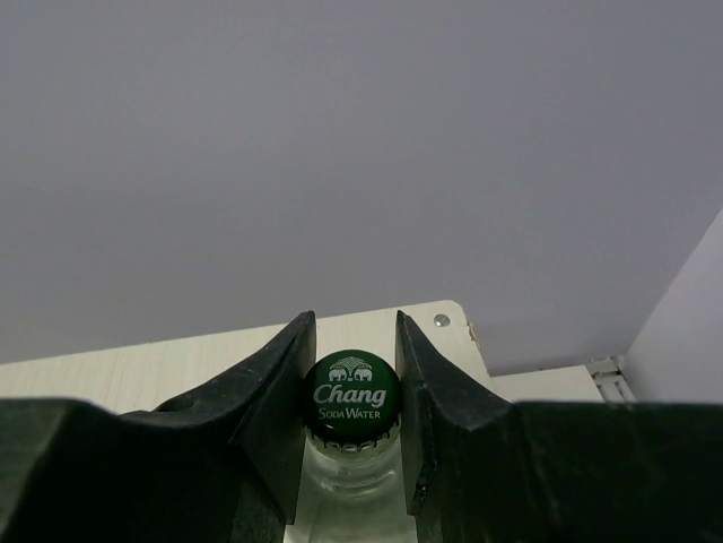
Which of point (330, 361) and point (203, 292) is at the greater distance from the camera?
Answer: point (203, 292)
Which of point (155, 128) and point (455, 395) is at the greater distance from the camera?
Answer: point (155, 128)
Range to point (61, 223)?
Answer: approx. 405 mm
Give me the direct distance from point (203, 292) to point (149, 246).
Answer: approx. 81 mm
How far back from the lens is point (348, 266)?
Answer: approx. 494 mm
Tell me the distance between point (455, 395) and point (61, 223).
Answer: approx. 448 mm
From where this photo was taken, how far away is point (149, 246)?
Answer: approx. 437 mm
